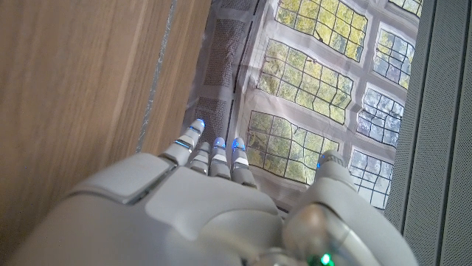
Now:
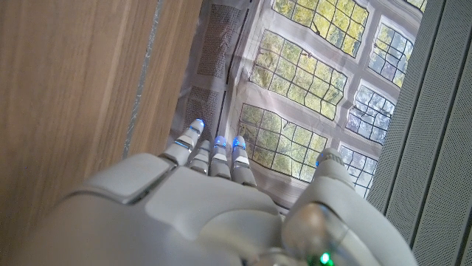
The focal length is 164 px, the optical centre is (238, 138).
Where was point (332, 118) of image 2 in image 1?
[343, 122]
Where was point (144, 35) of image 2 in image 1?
[158, 40]
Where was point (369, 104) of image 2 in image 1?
[377, 107]
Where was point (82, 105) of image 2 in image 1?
[97, 101]
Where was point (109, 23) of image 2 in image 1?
[127, 20]
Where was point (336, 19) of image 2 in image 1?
[337, 27]
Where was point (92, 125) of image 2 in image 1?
[106, 125]
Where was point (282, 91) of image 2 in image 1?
[290, 97]
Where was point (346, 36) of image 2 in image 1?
[349, 42]
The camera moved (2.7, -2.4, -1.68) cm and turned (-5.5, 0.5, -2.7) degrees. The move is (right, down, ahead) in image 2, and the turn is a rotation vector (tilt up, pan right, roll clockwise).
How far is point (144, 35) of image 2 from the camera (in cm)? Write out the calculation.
Same point in image 1: (158, 40)
Lens distortion: small, but non-square pixels can throw off triangulation
Estimated depth ≈ 26.4 cm
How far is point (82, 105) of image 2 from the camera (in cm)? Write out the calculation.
Same point in image 1: (97, 101)
Lens distortion: small
With the camera's turn undone = (97, 101) rotated by (5.5, -0.5, 2.7) degrees = (93, 77)
Disparity in y = 77 − 105 = -28 px
Pixels from centre = 77 − 138 = -61 px
Depth = (focal length × move down − pixels from centre × move ahead) ÷ disparity = (164 × (-2.4) − (-61) × (-1.68)) ÷ (-28) = (-393.6 − 102.48) ÷ (-28) = -496.08 ÷ (-28) = 17.7 cm
